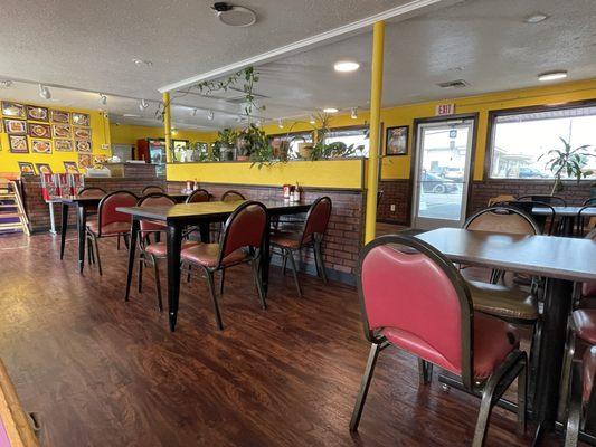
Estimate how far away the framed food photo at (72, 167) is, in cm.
695.9
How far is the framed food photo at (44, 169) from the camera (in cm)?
663.5
